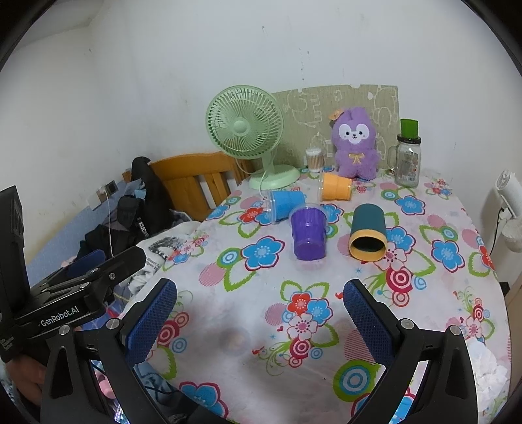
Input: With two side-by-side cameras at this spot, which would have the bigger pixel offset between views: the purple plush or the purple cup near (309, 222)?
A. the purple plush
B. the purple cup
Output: B.
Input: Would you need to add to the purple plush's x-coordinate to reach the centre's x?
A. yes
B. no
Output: B.
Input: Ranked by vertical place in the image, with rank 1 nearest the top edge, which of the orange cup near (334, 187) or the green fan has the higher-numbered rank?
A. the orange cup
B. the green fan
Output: A.
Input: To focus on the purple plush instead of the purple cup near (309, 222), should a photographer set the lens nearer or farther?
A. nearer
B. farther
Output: B.
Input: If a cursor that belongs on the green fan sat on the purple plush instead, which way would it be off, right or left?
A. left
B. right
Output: B.
